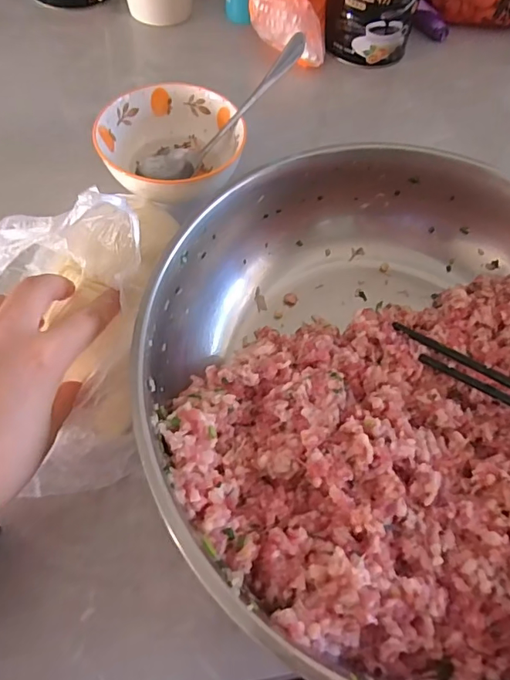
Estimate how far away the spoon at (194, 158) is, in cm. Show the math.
Edge pixels: (140, 175), (306, 41)
True size across the line of sight ≈ 16.6 cm
Size in the image = sqrt((306 - 140)^2 + (175 - 41)^2) = 213 px
Focal length ≈ 490 px
Depth = focal length * true size / size in the image = 490 * 16.6 / 213 = 38.2 cm
